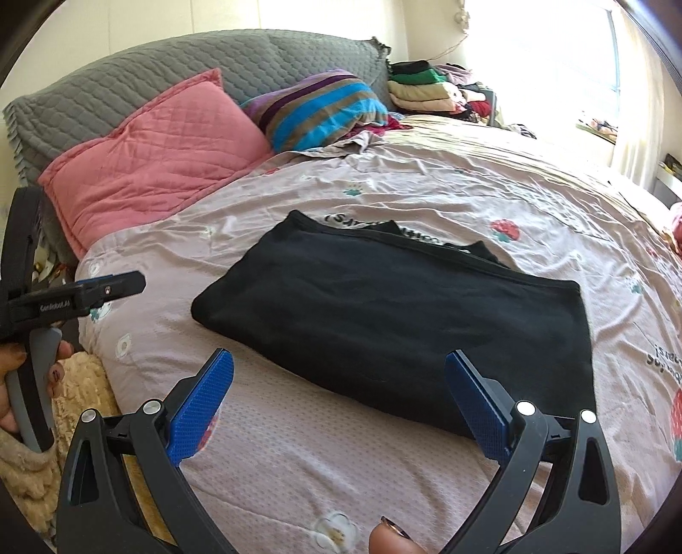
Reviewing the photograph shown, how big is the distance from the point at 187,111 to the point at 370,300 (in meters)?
0.785

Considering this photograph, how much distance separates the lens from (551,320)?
211 mm

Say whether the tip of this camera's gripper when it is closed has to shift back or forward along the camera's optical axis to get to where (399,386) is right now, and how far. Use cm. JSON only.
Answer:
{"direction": "forward", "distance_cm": 4.4}

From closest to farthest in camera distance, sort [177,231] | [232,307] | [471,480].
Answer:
[471,480] → [232,307] → [177,231]

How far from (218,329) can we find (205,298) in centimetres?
4.3

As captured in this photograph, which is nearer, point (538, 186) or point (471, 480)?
point (471, 480)

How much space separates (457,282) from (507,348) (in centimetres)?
10.4

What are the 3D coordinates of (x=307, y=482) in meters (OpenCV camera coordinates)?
(-0.022, 0.142, 0.142)

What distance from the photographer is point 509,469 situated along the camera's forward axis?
4.0 centimetres

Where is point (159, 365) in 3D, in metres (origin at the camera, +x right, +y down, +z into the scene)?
(-0.191, 0.090, 0.219)

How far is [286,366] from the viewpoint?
0.209 m

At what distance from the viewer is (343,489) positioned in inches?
5.42

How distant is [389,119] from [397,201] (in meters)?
0.846

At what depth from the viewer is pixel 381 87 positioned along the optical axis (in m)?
1.417

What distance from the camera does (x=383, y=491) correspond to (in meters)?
0.133

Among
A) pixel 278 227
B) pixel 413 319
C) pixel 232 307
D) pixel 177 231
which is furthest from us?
pixel 177 231

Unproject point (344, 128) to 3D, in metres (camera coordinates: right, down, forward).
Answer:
(0.019, -0.504, 0.763)

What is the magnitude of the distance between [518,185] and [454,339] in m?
0.525

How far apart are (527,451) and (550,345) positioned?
0.222 m

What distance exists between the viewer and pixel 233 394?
0.651ft

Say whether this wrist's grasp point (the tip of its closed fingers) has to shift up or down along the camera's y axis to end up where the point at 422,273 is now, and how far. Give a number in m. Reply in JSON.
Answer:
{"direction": "up", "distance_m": 0.044}

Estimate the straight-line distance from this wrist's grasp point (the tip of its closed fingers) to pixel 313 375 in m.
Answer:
0.082

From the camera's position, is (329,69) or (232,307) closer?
(232,307)

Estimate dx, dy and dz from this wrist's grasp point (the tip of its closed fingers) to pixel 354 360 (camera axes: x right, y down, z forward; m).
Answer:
(0.011, 0.024, 0.063)

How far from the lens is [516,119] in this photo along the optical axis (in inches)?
68.97

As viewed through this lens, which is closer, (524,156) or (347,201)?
(347,201)

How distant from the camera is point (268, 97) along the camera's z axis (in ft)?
2.441
